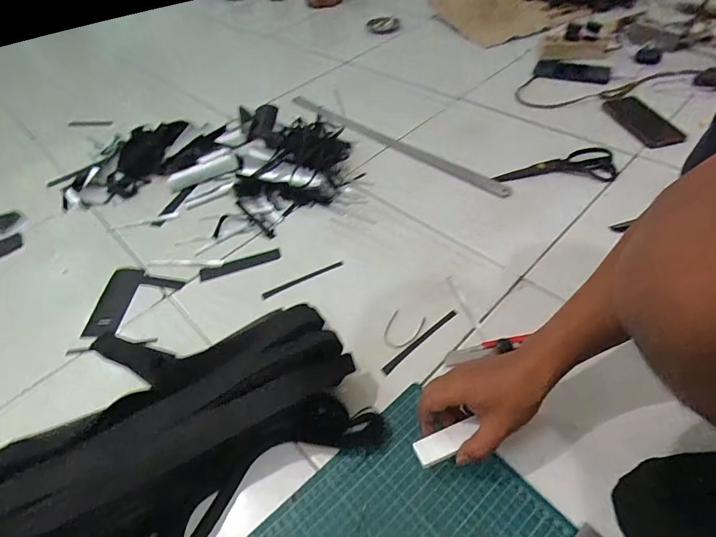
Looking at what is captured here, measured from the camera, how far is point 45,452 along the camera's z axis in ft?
1.433

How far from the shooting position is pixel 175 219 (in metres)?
0.748

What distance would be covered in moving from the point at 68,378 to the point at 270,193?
17.47 inches

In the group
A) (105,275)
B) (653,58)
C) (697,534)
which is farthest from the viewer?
(653,58)

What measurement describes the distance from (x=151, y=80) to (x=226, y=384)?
100.9cm

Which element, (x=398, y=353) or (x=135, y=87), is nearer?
(x=398, y=353)

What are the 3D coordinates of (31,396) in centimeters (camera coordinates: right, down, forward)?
(-45.4, 17.7, 53.5)

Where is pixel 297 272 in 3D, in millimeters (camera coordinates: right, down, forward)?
(-99, 7, 650)

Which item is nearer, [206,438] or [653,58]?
[206,438]

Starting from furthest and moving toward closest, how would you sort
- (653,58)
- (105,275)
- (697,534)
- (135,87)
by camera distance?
(135,87) → (653,58) → (105,275) → (697,534)

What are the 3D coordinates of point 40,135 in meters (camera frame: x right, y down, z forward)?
(-0.813, -0.341, 0.992)

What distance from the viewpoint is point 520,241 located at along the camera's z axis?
66.4 cm

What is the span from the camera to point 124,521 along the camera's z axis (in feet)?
1.328

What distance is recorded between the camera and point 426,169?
78.6 centimetres

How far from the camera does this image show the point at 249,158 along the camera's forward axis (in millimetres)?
829

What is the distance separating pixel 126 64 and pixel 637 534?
4.569 ft

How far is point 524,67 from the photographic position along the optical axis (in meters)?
1.073

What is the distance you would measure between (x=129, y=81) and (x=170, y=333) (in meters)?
0.905

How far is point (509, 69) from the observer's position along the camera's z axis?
1.058 m

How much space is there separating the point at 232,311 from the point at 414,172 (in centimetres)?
43.5

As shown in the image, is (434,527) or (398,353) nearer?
(434,527)

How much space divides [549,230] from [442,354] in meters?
0.294

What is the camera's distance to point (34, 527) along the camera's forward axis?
1.298ft
